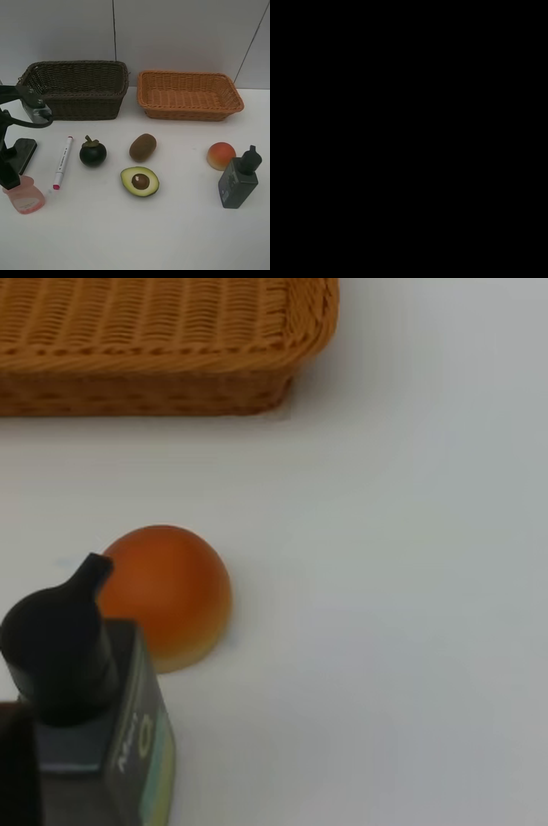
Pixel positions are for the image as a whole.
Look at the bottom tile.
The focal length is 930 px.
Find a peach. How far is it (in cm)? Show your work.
Pixel: (165, 592)
Opposite edges: (117, 540), (218, 644)
Span in pixels = sqrt((218 - 117)^2 + (644 - 540)^2) = 145 px
True span ≈ 6.6 cm
Distance = focal length * true span / span in pixels = 930 * 6.6 / 145 = 42.3 cm
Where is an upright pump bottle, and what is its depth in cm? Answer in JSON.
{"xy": [101, 750], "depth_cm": 29.1}
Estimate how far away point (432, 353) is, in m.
0.587
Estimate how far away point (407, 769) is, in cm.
40.0
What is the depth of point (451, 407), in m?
0.553
